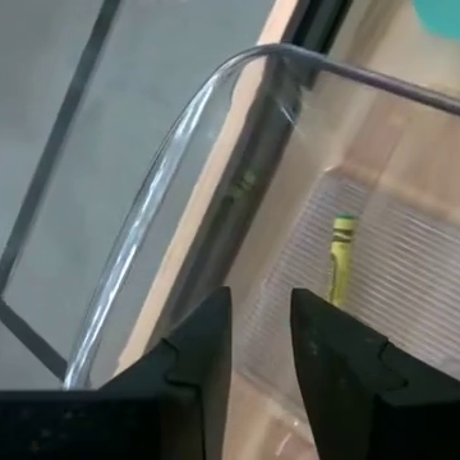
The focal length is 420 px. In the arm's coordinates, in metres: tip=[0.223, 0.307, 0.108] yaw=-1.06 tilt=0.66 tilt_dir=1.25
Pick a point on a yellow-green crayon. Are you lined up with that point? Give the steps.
Yellow-green crayon: pixel (339, 258)
Where the gripper would land if it went straight down: (348, 294)
Offset right in the picture ≈ -0.004 m
Offset up in the picture ≈ 0.018 m
Picture right, in the arm's axes = (cos(yaw), sin(yaw)) = (cos(-1.06), sin(-1.06)) = (0.489, -0.872)
Picture up, in the arm's axes = (-sin(yaw), cos(yaw)) = (0.872, 0.489)
Move = offset right * picture right + offset up * picture up = -0.004 * (0.489, -0.872) + 0.018 * (0.872, 0.489) = (0.014, 0.012) m
Target = tip + move = (0.223, 0.307) + (0.014, 0.012) = (0.237, 0.319) m
Length of the move = sqrt(0.014^2 + 0.012^2) = 0.018 m
Lined up (within 0.02 m)? 0.018 < 0.02, so yes
